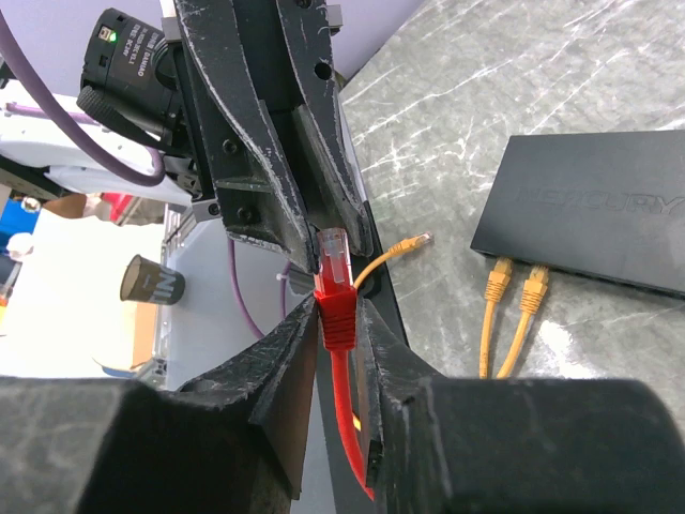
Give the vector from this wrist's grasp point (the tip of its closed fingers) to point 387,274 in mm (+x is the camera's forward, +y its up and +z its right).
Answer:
(280, -2, 44)

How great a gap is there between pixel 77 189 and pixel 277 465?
1.538ft

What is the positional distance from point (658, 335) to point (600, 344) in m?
0.032

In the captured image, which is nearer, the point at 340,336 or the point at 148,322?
the point at 340,336

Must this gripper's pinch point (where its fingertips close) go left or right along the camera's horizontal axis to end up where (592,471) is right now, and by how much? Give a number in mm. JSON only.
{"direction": "right", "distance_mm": 23}

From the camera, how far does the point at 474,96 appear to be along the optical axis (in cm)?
42.1

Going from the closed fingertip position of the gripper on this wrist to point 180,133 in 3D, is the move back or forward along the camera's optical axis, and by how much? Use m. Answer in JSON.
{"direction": "forward", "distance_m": 0.125}

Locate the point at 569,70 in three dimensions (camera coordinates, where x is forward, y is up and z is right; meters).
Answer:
(0.351, 0.155, 0.185)

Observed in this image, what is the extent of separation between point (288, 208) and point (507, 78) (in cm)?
34.7

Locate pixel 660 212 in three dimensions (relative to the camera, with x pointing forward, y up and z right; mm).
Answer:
(247, 25, 184)

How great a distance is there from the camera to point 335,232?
0.138 m

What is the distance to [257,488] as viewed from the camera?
66 millimetres

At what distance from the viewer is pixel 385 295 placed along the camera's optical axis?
42.1 cm

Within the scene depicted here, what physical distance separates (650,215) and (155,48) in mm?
306

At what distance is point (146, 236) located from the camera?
1.442 m

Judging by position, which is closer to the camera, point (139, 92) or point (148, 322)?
point (139, 92)

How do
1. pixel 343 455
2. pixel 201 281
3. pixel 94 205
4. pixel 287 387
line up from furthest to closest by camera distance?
pixel 94 205 > pixel 201 281 > pixel 343 455 > pixel 287 387

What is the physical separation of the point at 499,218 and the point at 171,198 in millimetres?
304

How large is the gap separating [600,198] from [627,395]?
0.284 meters

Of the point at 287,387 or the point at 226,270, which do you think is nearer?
the point at 287,387

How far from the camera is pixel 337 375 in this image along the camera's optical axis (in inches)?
5.97

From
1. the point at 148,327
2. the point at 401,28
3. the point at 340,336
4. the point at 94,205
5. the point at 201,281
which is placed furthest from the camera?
the point at 94,205

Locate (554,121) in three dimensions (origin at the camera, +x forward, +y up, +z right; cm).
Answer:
(34.6, 11.0, 17.0)

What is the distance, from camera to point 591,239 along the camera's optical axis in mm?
271

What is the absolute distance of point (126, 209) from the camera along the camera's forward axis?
135.9 centimetres

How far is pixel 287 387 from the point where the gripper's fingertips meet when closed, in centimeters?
7.2

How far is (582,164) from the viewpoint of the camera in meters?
0.291
